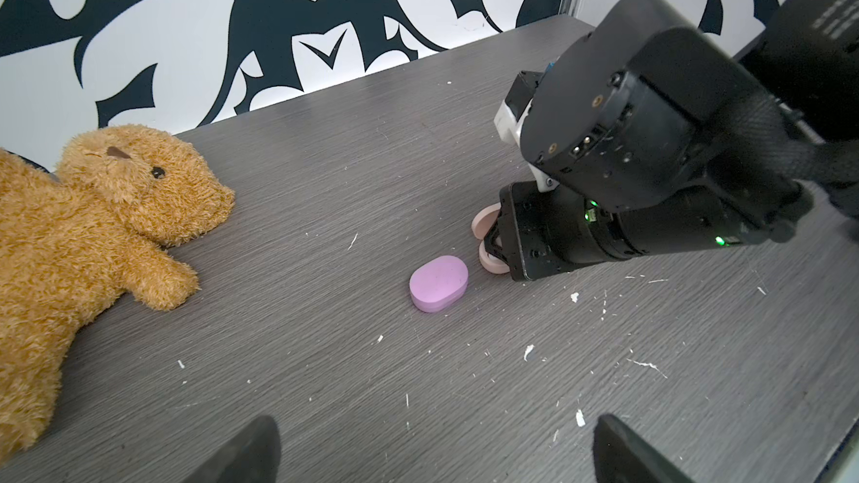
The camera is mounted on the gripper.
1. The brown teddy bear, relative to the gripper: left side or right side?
Left
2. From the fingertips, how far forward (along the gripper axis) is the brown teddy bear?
19.5 centimetres
